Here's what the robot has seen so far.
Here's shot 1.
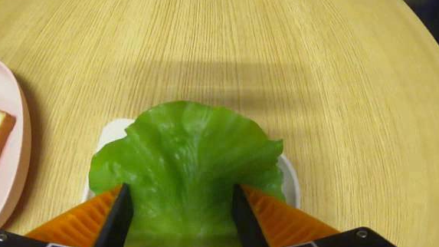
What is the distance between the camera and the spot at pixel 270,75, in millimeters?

224

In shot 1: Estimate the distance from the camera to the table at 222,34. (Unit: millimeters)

239

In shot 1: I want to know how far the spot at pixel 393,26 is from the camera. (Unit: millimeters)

296

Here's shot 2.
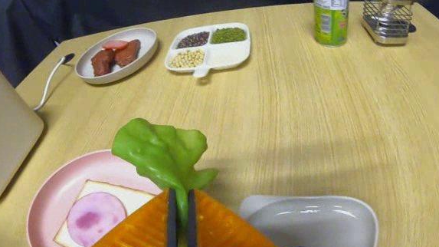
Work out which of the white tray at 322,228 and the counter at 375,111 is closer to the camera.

white tray

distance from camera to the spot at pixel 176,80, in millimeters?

411

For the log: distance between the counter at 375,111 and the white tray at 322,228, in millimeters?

185

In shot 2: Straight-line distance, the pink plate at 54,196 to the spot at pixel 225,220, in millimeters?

261

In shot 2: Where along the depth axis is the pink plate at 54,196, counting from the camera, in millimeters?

261

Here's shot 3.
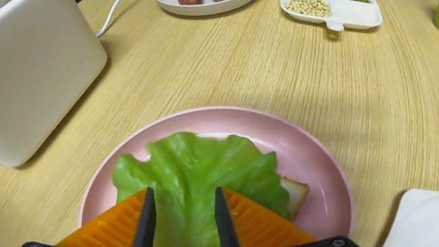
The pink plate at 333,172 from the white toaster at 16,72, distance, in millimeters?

299

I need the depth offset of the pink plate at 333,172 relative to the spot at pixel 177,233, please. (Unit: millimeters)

25

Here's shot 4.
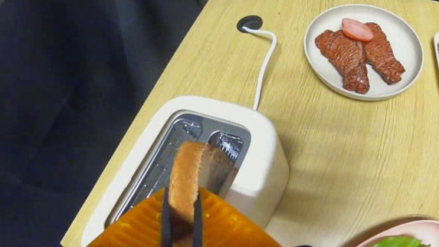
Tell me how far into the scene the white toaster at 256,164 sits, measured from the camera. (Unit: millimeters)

183

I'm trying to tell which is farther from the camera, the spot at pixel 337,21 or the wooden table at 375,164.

spot at pixel 337,21

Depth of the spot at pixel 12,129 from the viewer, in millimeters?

543

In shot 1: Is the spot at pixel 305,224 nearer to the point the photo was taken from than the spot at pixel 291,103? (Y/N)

Y

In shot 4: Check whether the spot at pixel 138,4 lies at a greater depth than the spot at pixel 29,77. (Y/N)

Y

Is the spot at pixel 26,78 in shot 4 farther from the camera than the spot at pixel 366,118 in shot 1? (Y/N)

Y

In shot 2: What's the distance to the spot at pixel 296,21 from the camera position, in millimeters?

472

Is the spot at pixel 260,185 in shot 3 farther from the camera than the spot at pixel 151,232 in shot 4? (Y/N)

Y

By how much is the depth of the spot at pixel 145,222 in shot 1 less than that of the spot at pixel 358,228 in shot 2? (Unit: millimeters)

52

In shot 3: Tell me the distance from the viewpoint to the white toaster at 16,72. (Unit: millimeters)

185

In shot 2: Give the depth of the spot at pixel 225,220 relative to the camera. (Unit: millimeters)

115

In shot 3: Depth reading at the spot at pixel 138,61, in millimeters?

325

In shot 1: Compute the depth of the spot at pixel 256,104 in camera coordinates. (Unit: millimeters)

209

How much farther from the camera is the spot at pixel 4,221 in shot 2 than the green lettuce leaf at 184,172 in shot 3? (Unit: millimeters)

86

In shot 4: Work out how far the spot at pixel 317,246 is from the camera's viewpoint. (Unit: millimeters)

272

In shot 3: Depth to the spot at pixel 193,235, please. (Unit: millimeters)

140

